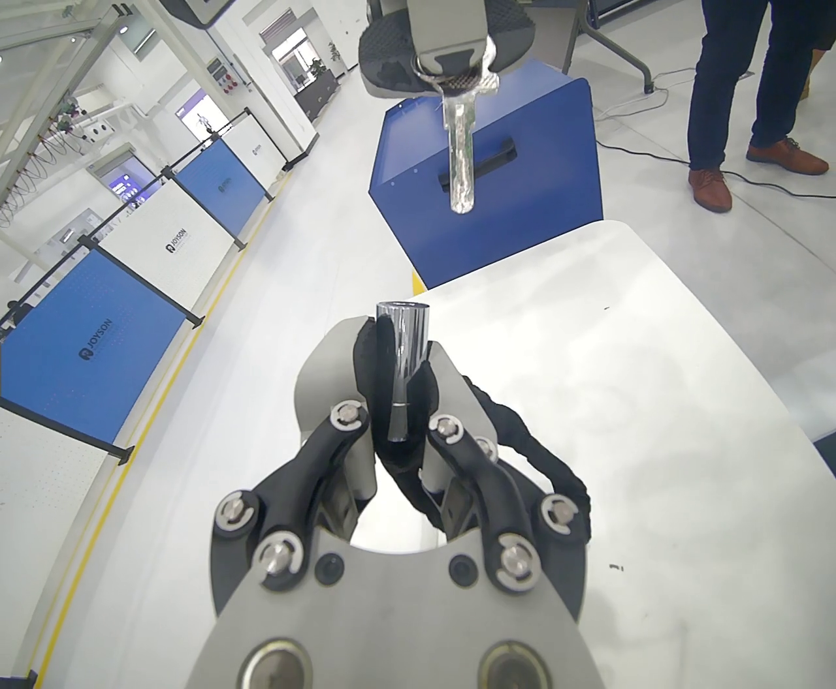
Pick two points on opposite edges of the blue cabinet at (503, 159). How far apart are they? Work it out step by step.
Physical span ≈ 41.0 cm
Endpoints: (378, 210), (593, 123)
Span in pixels = sqrt((593 - 378)^2 + (210 - 123)^2) = 232 px
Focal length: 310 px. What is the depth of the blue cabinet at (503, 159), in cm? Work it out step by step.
Distance = focal length * physical span / span in pixels = 310 * 41.0 / 232 = 54.8 cm
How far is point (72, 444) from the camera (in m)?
2.070
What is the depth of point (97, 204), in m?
4.108
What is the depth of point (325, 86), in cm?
642.9
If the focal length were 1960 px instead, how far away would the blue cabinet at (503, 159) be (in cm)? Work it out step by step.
Distance = focal length * physical span / span in pixels = 1960 * 41.0 / 232 = 346.4 cm
